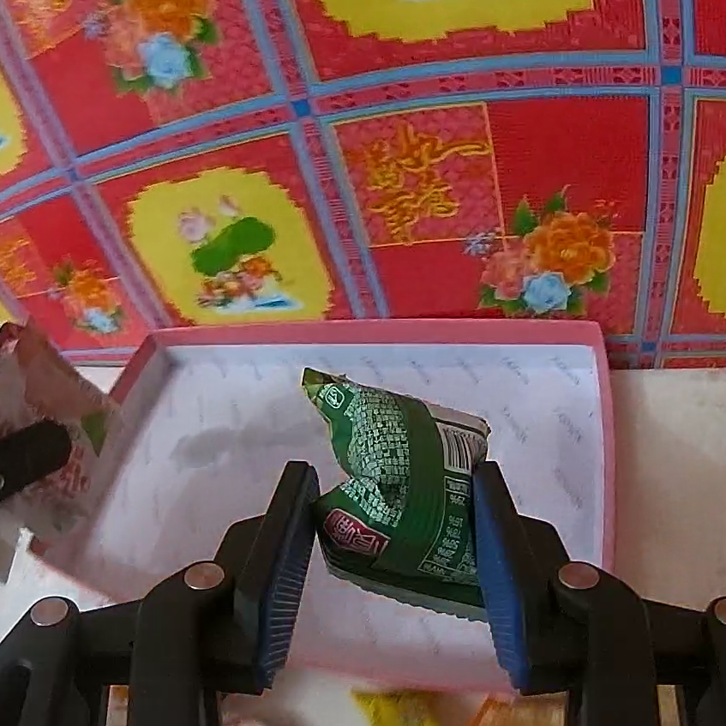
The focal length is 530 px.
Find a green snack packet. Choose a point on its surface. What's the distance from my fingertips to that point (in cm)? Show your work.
Where the fingertips would meet: at (400, 485), depth ≈ 12.9 cm
Green snack packet: at (396, 525), depth ≈ 10.6 cm
Forward = object depth − fingertip depth = 10.6 − 12.9 = -2.3 cm
Right of the fingertips ≈ -0.1 cm
Down from the fingertips ≈ 0.2 cm
Distance = √(forward² + right² + down²) = √((-2.3)² + (-0.1)² + 0.2²) = 2.3 cm
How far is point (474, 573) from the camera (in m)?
0.107
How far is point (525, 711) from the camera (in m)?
0.141
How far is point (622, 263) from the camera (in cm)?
22.6
